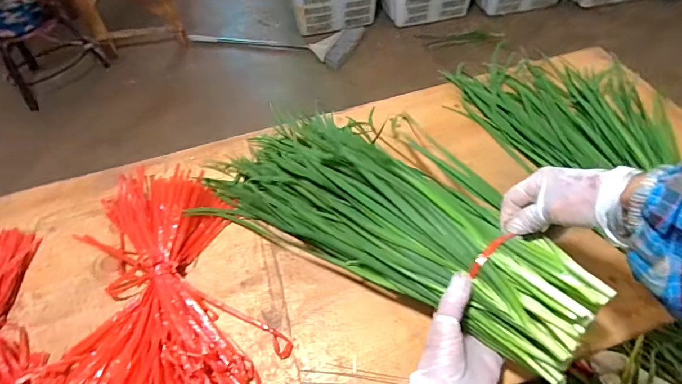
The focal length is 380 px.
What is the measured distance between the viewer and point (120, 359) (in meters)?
0.372

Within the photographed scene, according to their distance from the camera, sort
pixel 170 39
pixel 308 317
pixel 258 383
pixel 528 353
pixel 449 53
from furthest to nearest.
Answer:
pixel 170 39
pixel 449 53
pixel 308 317
pixel 258 383
pixel 528 353

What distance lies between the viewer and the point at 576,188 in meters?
0.314

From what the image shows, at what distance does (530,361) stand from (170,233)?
1.341 ft

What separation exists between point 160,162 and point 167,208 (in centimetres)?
13.6

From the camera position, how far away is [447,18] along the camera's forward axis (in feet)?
5.802

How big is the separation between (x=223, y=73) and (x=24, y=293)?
147.2 cm

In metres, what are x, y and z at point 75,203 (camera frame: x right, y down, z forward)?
(-0.386, 0.017, 0.549)

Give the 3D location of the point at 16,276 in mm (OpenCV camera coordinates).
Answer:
(-396, 103, 461)

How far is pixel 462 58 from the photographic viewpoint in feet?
5.410

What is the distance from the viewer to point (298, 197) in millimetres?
465

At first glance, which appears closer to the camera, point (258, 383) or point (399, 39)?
point (258, 383)

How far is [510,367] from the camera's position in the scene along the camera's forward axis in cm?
38.7

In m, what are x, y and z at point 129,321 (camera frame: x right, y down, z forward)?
(-0.225, 0.137, 0.401)

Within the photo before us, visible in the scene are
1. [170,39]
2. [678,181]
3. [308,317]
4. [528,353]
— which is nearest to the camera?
[678,181]

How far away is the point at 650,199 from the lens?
10.70 inches

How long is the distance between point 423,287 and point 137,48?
1956mm

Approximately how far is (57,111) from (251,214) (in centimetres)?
169.6

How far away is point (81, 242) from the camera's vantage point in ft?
1.609

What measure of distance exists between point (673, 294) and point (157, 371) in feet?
1.451

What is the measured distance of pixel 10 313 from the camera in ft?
1.445

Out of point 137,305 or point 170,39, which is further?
point 170,39

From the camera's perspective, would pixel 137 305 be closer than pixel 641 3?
Yes
